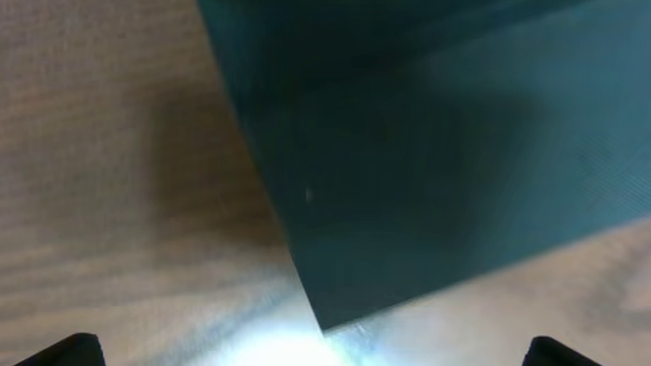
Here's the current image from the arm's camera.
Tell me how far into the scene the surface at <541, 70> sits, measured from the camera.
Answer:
The distance between the lens and the surface at <541, 70> is 161 mm.
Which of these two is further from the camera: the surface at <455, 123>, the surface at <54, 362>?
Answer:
Comparing how far the surface at <455, 123> and the surface at <54, 362> are from the camera, the farther is the surface at <455, 123>.
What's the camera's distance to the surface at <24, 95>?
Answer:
From the lens, the surface at <24, 95> is about 155 mm away.
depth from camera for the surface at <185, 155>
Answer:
From the viewpoint of this photo, the surface at <185, 155> is 158 mm away.
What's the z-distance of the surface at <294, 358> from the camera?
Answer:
The surface at <294, 358> lies at roughly 159 mm from the camera.
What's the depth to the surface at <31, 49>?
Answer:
The range from the camera to the surface at <31, 49> is 155 mm.
